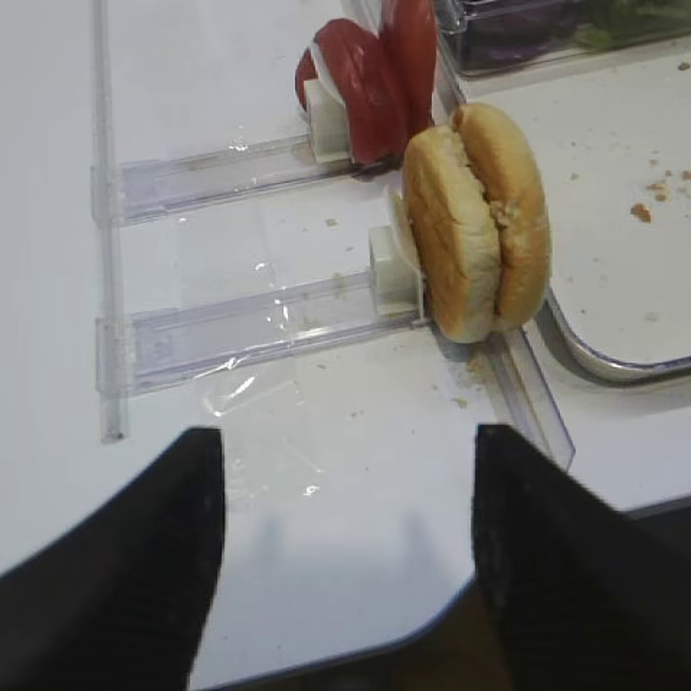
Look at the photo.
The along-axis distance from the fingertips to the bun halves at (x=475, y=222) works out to 14.1 cm.
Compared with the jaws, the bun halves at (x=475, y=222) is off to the right.
